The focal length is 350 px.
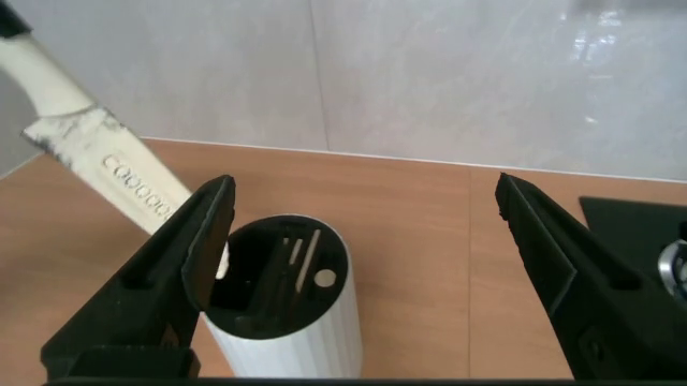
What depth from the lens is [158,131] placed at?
0.953 meters

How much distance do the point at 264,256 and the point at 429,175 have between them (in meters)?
0.490

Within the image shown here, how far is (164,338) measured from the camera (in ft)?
0.247

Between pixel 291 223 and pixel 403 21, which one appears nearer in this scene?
pixel 291 223

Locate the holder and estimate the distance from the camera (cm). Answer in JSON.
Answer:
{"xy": [286, 295], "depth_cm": 32.0}

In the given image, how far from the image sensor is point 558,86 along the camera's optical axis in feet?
2.016

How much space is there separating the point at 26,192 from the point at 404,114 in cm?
93.3

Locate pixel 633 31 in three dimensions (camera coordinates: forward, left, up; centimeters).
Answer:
(53.5, -44.6, 24.6)

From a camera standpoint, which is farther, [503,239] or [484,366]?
[503,239]

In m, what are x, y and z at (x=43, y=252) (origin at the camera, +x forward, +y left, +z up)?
(0.698, 0.591, -0.119)

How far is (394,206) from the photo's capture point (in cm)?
70.9

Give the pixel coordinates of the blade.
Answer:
[102,161]

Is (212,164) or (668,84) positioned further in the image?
(212,164)

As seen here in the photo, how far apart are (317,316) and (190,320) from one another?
224 millimetres

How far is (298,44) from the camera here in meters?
0.690

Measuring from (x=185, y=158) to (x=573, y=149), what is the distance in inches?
34.84

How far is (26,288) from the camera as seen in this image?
2.059 feet

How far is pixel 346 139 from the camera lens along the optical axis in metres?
0.807

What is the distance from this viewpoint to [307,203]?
746 mm
